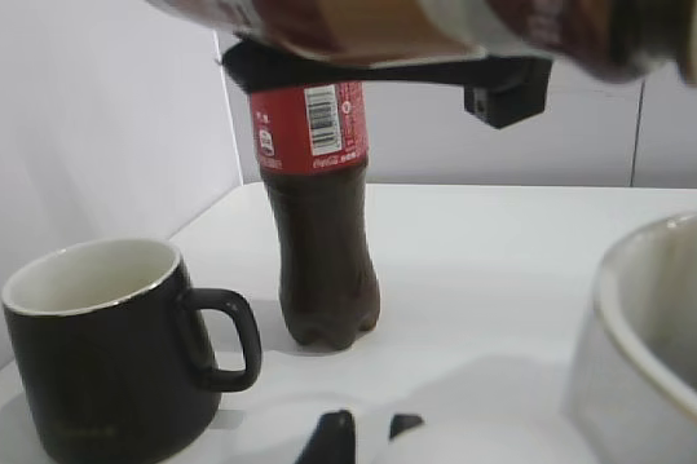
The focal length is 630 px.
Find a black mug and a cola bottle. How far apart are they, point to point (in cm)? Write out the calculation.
Black mug: at (109, 354), depth ≈ 27.9 cm
Cola bottle: at (325, 219), depth ≈ 34.1 cm
Gap in the image plane ≈ 11.3 cm
Depth gap = 34.1 − 27.9 = 6.2 cm
Straight-line distance = √(gap in the image plane² + depth gap²) = √(11.3² + 6.2²) = 12.9 cm
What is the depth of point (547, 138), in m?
0.607
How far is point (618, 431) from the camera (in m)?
0.075
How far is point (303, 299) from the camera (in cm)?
36.5
